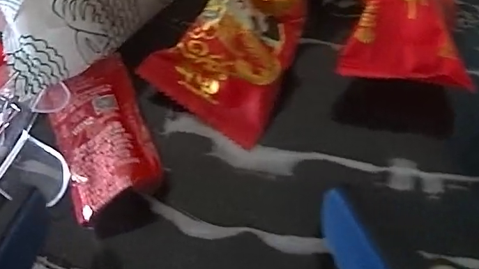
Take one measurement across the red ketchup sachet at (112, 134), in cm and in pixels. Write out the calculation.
Real size: about 3.3 cm
Endpoints: (61, 152), (144, 123)
Size in pixels = sqrt((144 - 61)^2 + (152 - 123)^2) = 88 px
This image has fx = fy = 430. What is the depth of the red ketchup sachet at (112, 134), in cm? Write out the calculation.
Depth = focal length * real size / size in pixels = 430 * 3.3 / 88 = 16.1 cm
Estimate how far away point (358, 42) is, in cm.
14.7
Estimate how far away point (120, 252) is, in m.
0.13
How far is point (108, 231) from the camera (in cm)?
13.8
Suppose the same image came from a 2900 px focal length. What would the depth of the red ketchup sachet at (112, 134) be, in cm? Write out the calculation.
Depth = focal length * real size / size in pixels = 2900 * 3.3 / 88 = 108.8 cm
